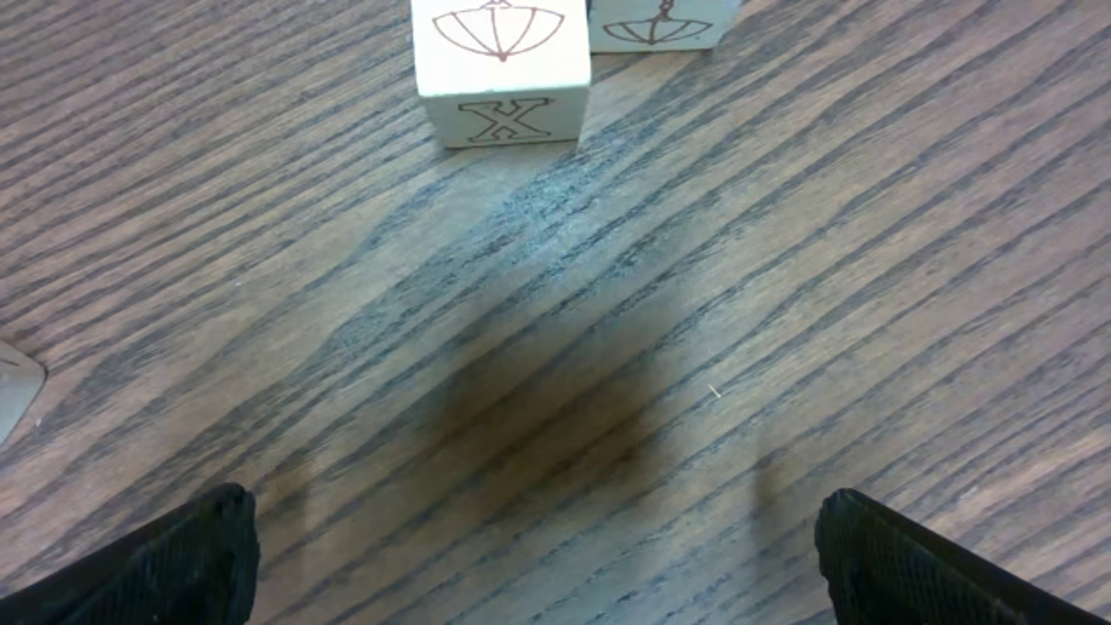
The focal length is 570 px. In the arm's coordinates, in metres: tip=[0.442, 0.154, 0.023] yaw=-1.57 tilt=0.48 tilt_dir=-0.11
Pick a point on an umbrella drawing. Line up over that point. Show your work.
Umbrella drawing: pixel (499, 28)
Spot straight below the gripper: (543, 477)
Gap right in the picture: about -0.009 m
Gap up in the picture: about 0.082 m
Picture right, in the arm's axes = (cos(yaw), sin(yaw)) = (cos(-1.57), sin(-1.57)) = (0.001, -1.000)
Picture up, in the arm's axes = (-sin(yaw), cos(yaw)) = (1.000, 0.001)
Move = gap right * picture right + gap up * picture up = -0.009 * (0.001, -1.000) + 0.082 * (1.000, 0.001) = (0.082, 0.009) m
Target = tip + move = (0.442, 0.154) + (0.082, 0.009) = (0.524, 0.163) m
Distance to move = sqrt(0.082^2 + 0.009^2) = 0.082 m
Lined up before moving (within 0.02 m)? 0.082 >= 0.02, so no
